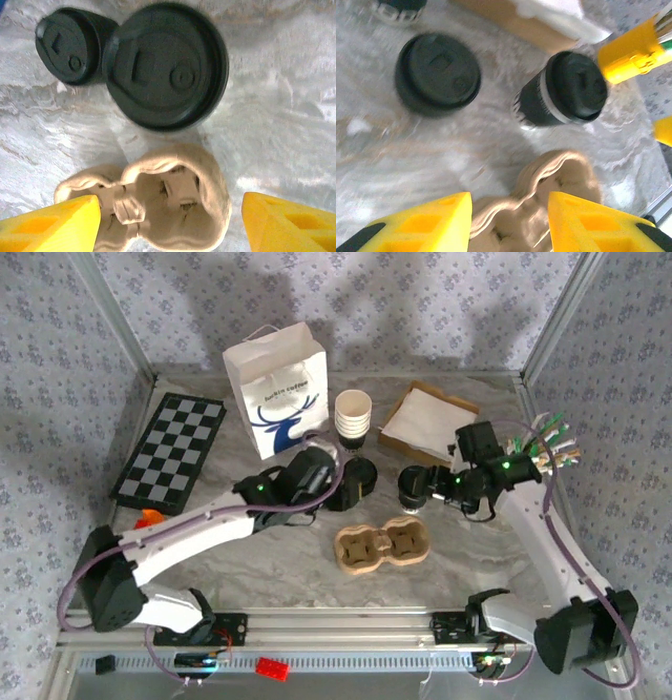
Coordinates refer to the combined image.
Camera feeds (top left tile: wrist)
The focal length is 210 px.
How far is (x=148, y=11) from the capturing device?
12.4cm

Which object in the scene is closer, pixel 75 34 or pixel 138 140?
pixel 75 34

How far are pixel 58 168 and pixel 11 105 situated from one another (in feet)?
0.50

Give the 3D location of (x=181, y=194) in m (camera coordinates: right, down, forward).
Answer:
(0.016, 0.081, 0.243)

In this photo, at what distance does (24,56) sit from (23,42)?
2.1 cm

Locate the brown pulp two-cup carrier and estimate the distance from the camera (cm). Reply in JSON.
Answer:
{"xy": [157, 205], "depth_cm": 24.0}

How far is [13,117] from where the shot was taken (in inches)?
15.21

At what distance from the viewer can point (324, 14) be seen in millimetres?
187

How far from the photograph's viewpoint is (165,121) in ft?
0.44

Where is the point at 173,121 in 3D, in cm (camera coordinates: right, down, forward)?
(0.3, -0.3, 13.3)

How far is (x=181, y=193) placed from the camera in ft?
0.80

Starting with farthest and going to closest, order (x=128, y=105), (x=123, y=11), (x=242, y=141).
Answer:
(x=123, y=11) → (x=242, y=141) → (x=128, y=105)

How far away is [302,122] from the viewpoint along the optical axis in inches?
8.22

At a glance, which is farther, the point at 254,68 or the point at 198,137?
the point at 198,137

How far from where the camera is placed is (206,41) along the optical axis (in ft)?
0.38

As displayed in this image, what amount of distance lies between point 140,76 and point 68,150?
27.1cm

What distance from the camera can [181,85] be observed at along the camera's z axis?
12.5 cm

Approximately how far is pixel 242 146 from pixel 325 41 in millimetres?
129
